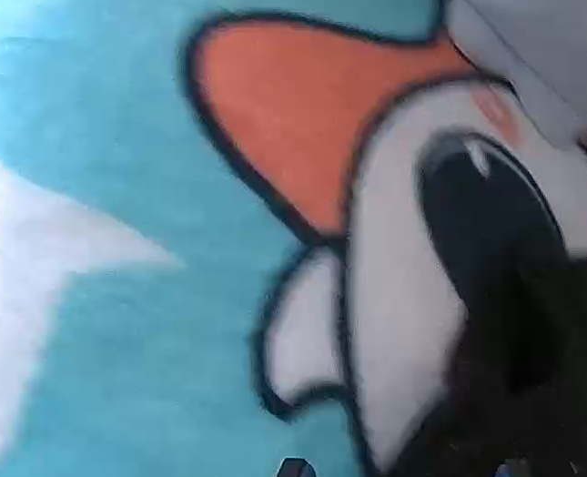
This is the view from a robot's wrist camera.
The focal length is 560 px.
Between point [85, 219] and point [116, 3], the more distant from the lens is point [116, 3].
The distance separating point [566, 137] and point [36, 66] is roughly 26.3 centimeters.
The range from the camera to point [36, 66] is 18.7 centimeters.
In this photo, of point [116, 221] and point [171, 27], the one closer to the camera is point [116, 221].
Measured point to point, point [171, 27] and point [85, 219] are 8.6 centimeters apart.
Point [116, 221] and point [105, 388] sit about 5.4 centimeters from each other.
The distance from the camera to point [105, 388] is 16.2 centimeters.
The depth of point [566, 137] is 28.1 centimeters.
